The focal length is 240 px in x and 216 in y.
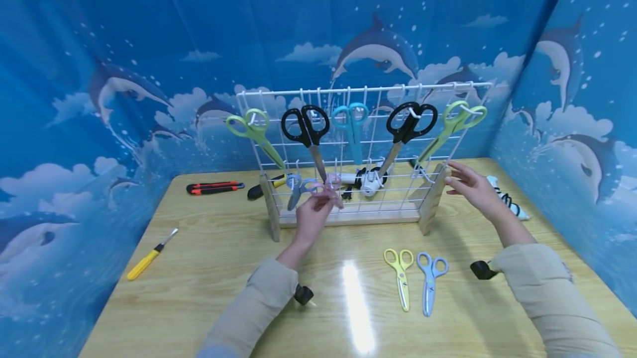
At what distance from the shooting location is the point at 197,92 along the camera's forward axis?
1.818 ft

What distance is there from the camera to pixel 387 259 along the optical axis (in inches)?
20.32

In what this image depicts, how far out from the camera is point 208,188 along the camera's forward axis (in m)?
0.676

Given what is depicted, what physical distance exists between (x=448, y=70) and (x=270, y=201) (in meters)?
0.525

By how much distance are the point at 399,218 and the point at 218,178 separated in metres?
0.527

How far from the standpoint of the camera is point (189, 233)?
58.6cm

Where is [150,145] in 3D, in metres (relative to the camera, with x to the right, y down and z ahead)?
(-0.455, -0.103, 0.637)

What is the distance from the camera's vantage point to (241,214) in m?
0.629

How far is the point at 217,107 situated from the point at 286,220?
1.165 ft

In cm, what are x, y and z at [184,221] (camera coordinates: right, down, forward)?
(-34.9, 12.0, 61.1)

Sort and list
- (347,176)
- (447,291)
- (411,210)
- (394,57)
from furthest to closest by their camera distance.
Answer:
(347,176) > (411,210) > (394,57) > (447,291)

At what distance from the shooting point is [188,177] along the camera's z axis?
0.713m

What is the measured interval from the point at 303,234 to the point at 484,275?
30.7cm

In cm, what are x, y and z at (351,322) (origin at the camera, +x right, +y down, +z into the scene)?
(6.0, 29.3, 43.4)

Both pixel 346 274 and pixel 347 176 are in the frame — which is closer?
pixel 346 274

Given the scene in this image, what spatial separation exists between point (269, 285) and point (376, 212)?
31.5 centimetres

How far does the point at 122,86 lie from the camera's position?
529 mm

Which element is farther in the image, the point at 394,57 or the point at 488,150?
the point at 488,150

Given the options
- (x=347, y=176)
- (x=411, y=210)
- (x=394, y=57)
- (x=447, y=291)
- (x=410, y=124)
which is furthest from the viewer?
(x=347, y=176)

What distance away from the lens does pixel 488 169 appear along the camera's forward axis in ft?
2.354

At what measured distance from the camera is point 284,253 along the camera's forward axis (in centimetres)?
40.8

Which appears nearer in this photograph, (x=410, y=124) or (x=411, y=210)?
(x=410, y=124)

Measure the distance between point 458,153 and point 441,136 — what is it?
44.0cm
